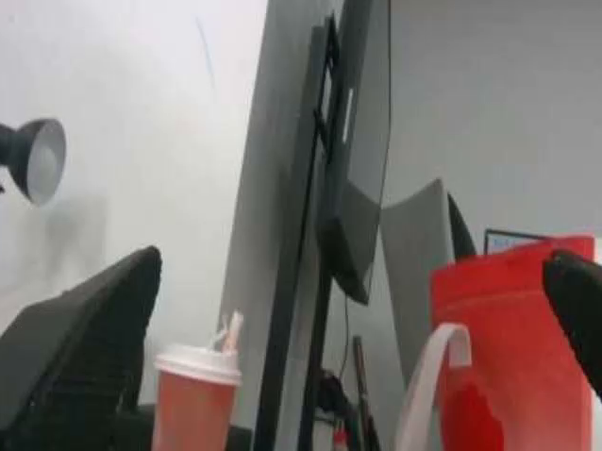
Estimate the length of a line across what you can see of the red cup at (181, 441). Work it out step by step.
Actual size ≈ 6.9 cm
Opposite edges: (152, 439), (226, 444)
Size in pixels = √((226 - 152)² + (444 - 439)²) = 74 px
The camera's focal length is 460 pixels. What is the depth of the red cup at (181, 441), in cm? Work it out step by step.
Depth = focal length × actual size / size in pixels = 460 × 6.9 / 74 = 42.9 cm
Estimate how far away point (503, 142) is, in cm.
273.0
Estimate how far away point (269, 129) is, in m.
1.06
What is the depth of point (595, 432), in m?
0.24
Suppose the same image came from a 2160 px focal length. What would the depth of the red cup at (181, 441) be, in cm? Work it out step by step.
Depth = focal length × actual size / size in pixels = 2160 × 6.9 / 74 = 201.4 cm
